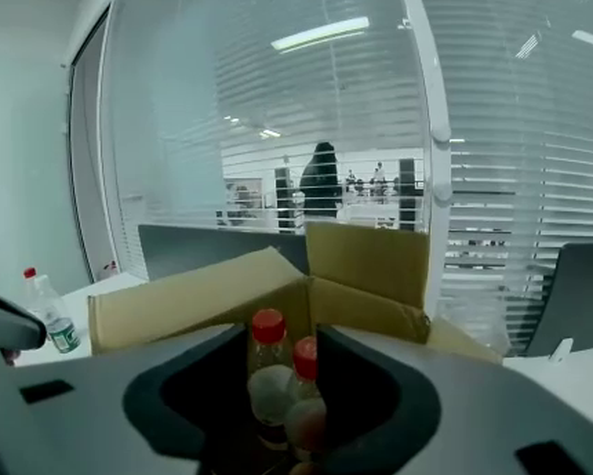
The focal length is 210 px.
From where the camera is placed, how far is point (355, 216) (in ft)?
1.362

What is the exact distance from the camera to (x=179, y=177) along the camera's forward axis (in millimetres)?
588

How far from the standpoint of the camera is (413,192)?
36.2 centimetres

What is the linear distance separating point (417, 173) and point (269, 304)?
13.46 inches

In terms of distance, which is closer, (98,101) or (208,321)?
(208,321)

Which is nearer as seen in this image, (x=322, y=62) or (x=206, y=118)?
(x=322, y=62)

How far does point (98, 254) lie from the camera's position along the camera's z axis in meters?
1.494

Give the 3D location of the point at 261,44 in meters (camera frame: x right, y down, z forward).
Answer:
(-0.074, -0.454, 0.372)

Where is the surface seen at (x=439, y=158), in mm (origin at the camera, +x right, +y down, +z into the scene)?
(235, -124, 293)

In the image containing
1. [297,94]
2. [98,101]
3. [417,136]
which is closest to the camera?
[417,136]

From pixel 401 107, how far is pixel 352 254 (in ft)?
0.960

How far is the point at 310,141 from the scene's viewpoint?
0.408 metres

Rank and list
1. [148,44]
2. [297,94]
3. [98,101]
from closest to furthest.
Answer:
[297,94] → [148,44] → [98,101]

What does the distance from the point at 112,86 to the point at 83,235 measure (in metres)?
1.328

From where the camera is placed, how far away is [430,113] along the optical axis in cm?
27.9

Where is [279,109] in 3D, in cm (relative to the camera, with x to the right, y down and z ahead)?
(-3.4, -28.4, 41.2)

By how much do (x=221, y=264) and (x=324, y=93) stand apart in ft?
1.258

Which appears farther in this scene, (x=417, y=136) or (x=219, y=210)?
(x=219, y=210)

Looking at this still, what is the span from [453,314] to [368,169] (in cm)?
33.8

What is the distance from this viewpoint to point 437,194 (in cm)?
30.8

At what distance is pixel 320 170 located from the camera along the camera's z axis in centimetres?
41.8

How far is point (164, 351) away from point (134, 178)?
3.001 feet

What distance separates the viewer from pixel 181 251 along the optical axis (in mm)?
566
